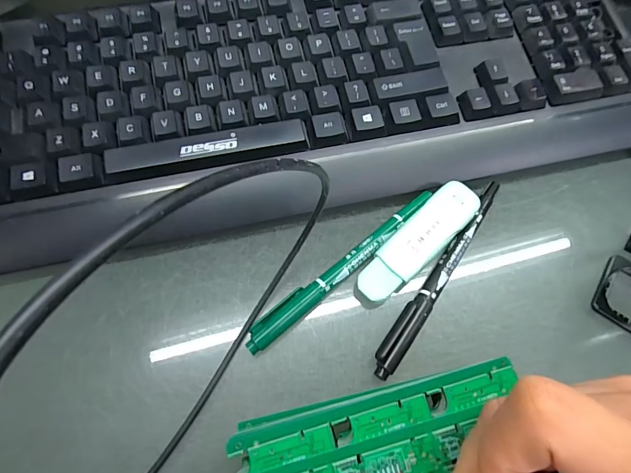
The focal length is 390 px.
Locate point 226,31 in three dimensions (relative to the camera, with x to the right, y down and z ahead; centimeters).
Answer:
(-5.6, -12.9, 24.1)

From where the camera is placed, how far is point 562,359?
0.214 m

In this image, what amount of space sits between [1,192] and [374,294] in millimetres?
206

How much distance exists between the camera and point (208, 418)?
19.5 cm

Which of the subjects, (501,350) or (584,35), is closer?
(501,350)

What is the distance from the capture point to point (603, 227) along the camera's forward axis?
24.4 cm

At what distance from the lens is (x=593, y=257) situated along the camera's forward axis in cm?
23.6

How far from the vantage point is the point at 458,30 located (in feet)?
0.834

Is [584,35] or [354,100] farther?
[584,35]

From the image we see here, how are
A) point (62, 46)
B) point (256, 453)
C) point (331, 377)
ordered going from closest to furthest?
point (256, 453)
point (331, 377)
point (62, 46)

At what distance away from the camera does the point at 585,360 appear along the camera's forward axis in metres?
0.214

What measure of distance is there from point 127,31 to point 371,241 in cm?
19.8

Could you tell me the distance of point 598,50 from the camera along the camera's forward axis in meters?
0.257

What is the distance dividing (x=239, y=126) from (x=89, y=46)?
4.18 inches

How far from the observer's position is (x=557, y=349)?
0.706 ft

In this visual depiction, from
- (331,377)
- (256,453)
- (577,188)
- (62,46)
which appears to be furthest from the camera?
(577,188)

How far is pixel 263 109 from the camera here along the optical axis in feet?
0.749

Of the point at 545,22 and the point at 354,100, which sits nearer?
the point at 354,100

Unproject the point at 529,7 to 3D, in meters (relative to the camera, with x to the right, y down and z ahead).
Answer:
(0.148, -0.158, 0.263)

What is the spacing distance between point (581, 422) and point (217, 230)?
188 mm

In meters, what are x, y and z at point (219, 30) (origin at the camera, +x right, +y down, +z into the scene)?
(-0.061, -0.130, 0.241)

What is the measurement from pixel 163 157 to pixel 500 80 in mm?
213

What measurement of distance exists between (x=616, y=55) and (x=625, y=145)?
0.060m
